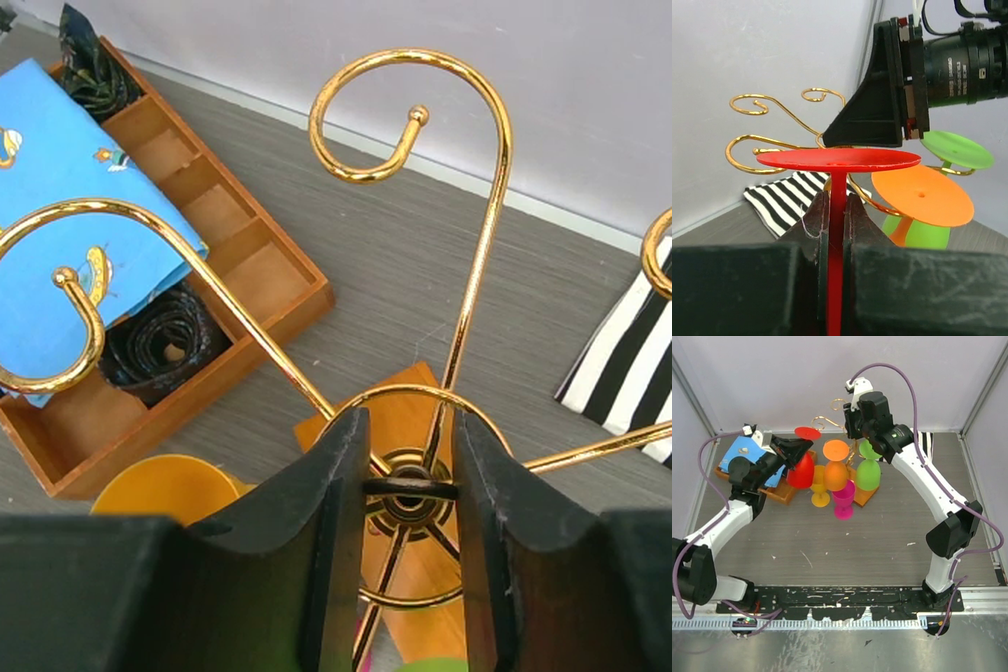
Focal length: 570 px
How far away from the fingertips is the wooden tray at (273, 277)? Answer: It measures 39.0 centimeters.
